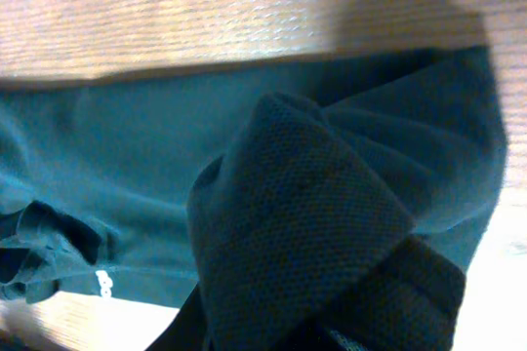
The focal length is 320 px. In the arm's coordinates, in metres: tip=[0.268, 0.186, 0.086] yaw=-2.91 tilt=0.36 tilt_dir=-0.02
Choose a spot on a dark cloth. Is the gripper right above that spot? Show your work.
Dark cloth: pixel (66, 209)
Spot straight below the gripper: (299, 181)
Gap right in the image ≈ -0.157 m
Gap up in the image ≈ -0.033 m
Image right, in the arm's axes = (cos(yaw), sin(yaw)) = (cos(-2.91), sin(-2.91)) = (-0.973, -0.230)
Image up, in the arm's axes = (-sin(yaw), cos(yaw)) = (0.230, -0.973)
Move = gap right × image right + gap up × image up = -0.157 × (-0.973, -0.230) + (-0.033) × (0.230, -0.973) = (0.145, 0.068) m
Goal = tip + move = (0.268, 0.186) + (0.145, 0.068) = (0.413, 0.254) m
Distance to move = √(0.145² + 0.068²) = 0.160 m
Lined up (within 0.02 m)? 0.160 ≥ 0.02, so no
